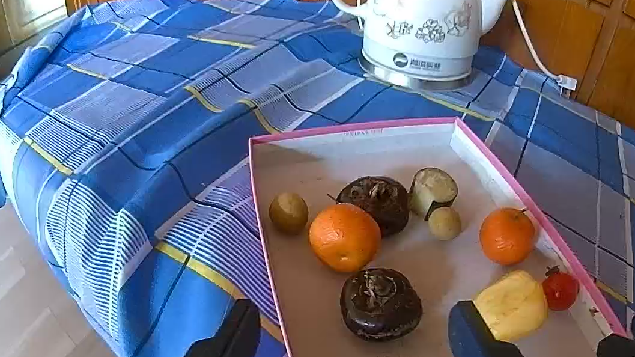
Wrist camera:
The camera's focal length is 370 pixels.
Pulling the white ceramic kettle @ 427,15 to centre it in the picture: is the trailing edge its left or right side?
Answer:
right
Rebuilding this photo as paper cutout layers, should the white ceramic kettle @ 427,15 be placed behind the large orange @ 343,232?
Answer:
yes
To tow the white ceramic kettle @ 427,15 toward the nearer side edge of the picture, do you pull it right?
Answer:
yes
